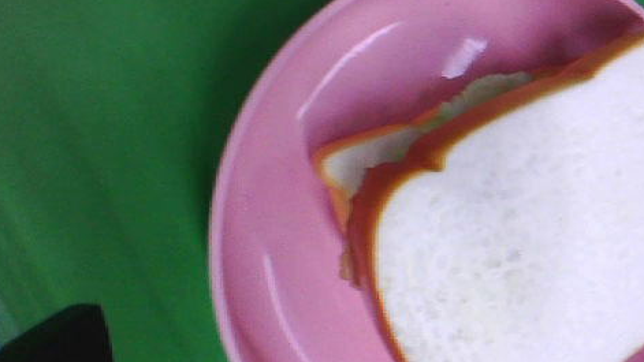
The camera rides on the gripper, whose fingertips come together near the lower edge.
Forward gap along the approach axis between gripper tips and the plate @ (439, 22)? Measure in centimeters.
15.9
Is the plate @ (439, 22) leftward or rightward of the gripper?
right
